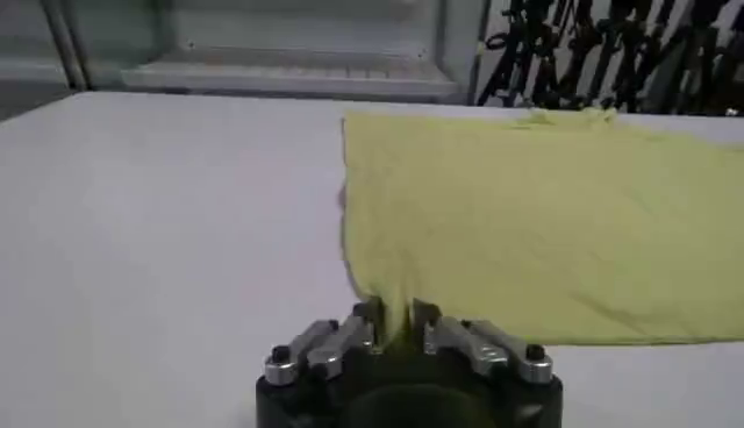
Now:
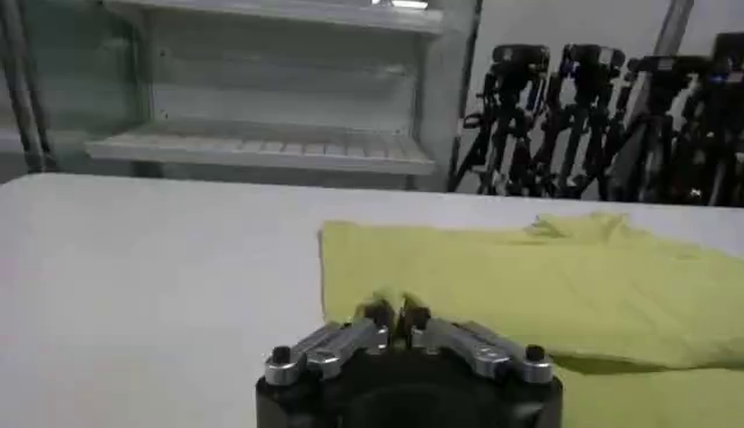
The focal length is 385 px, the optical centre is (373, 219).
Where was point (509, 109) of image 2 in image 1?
[535, 28]
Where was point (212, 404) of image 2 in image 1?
[253, 244]
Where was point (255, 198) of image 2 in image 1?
[280, 111]
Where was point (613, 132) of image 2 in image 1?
[650, 49]
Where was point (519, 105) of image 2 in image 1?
[545, 22]
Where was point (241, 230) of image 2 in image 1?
[269, 135]
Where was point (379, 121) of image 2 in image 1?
[401, 45]
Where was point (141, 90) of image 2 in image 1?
[164, 17]
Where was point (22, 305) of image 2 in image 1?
[103, 184]
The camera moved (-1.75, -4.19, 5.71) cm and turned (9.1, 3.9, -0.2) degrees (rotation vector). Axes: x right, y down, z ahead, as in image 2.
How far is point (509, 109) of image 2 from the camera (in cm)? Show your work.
Match in image 1: (535, 28)
Lens distortion: small
Without the rotation = (535, 28) rotated by (-9.1, -3.9, 0.2) degrees = (497, 103)
Shift in x = 497 - 509 = -12 px
Pixels from centre = 497 - 373 = 124 px
Depth = (focal length × move right - pixels from centre × move ahead) / shift = (385 × (-1.75) - 124 × 5.71) / (-12) = (-673.75 - 708.04) / (-12) = -1381.79 / (-12) = 115.1 cm
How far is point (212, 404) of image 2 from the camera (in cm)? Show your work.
Match in image 1: (253, 244)
Lens distortion: small
Without the rotation = (253, 244) rotated by (-9.1, -3.9, 0.2) degrees = (220, 308)
Shift in y = 308 - 404 = -96 px
Pixels from centre = 308 - 219 = 89 px
Depth = (focal length × move down - pixels from centre × move ahead) / shift = (385 × (-4.19) - 89 × 5.71) / (-96) = (-1613.15 - 508.19) / (-96) = -2121.34 / (-96) = 22.1 cm
